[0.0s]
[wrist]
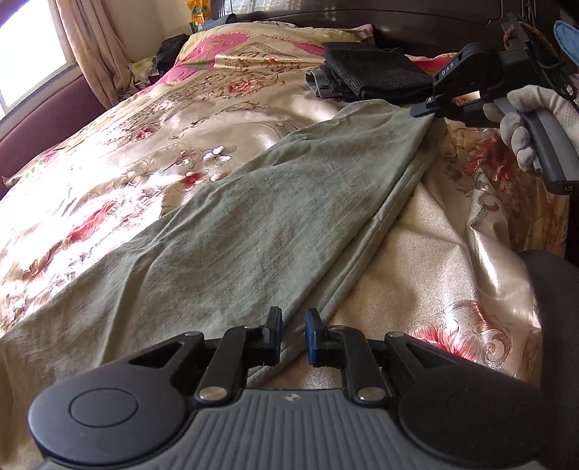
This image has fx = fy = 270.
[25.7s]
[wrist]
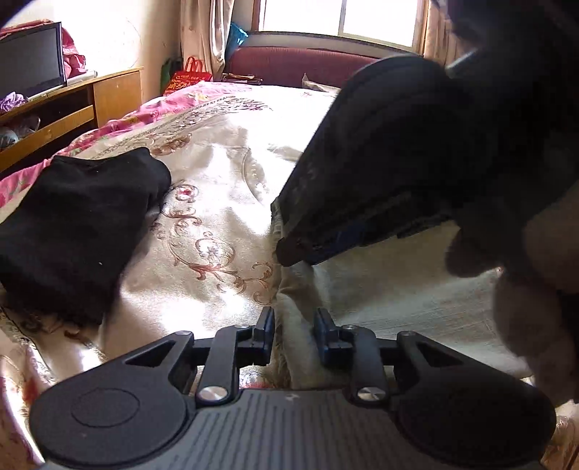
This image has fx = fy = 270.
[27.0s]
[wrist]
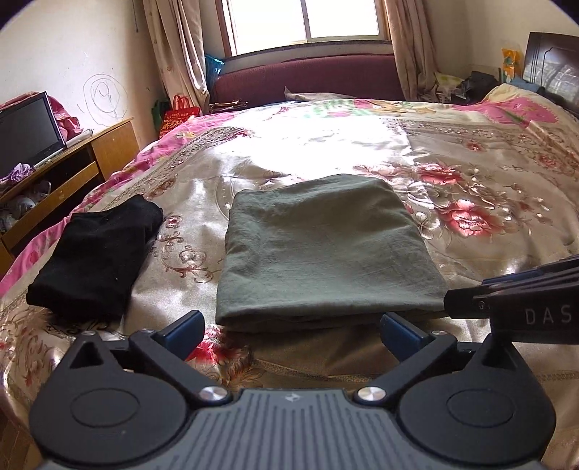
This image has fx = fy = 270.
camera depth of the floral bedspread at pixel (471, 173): 437 mm.
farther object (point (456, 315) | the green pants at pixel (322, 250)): The green pants at pixel (322, 250).
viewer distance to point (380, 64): 1710 mm.
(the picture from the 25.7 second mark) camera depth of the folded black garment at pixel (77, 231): 192 mm.
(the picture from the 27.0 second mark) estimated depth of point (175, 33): 1592 mm.
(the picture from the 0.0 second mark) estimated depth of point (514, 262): 145 mm.
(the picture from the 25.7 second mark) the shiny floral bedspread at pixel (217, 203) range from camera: 288 mm.
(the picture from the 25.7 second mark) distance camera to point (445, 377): 61 mm.
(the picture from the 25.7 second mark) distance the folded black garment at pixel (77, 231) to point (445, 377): 280 mm.
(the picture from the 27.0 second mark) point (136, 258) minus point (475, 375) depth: 262 mm.
